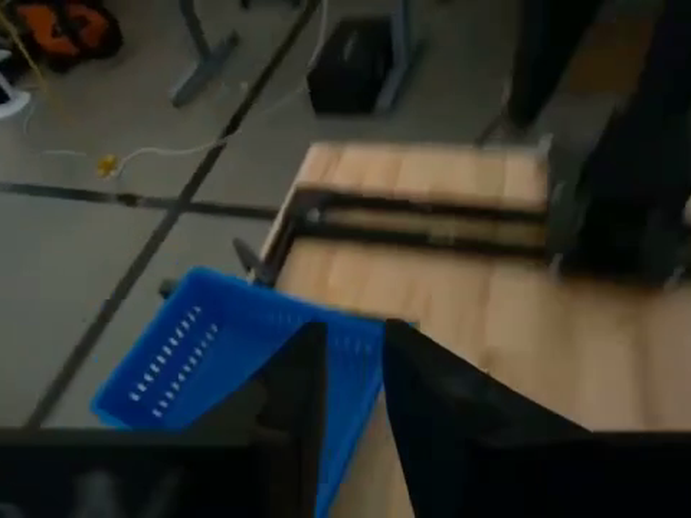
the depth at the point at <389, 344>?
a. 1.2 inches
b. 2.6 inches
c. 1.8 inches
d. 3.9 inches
d
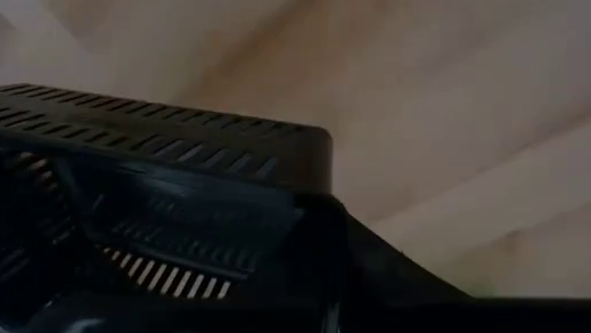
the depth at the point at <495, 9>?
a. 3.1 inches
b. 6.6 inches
b
